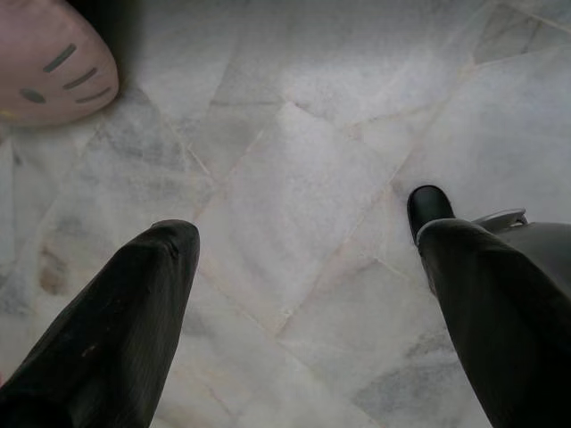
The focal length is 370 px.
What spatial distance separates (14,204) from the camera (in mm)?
867

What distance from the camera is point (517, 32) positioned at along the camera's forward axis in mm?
556

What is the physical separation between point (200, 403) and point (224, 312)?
20.3 centimetres

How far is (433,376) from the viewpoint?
2.026 ft

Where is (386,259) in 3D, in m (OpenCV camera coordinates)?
(0.171, 0.081, 0.622)

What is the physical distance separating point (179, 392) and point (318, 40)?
73.8cm

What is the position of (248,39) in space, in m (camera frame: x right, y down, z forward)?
(-0.072, -0.320, 0.668)

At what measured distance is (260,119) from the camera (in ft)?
2.19

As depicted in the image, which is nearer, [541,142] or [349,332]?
[541,142]

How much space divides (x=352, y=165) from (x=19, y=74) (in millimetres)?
572

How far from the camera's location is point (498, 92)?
0.56 meters

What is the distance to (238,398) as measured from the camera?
0.71m

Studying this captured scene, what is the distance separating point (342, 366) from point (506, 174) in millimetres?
427

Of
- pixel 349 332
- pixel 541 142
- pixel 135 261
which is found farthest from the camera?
pixel 349 332

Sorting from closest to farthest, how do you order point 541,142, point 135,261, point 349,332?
1. point 135,261
2. point 541,142
3. point 349,332

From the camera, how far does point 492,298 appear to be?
6.9cm

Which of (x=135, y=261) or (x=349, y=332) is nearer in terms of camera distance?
(x=135, y=261)

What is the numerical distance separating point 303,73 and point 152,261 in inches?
24.72

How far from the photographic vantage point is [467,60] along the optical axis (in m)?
0.57

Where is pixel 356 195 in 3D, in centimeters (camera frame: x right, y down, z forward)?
(11.9, -2.9, 62.9)

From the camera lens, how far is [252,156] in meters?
0.68

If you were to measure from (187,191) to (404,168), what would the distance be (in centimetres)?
40.9

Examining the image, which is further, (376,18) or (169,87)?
(169,87)
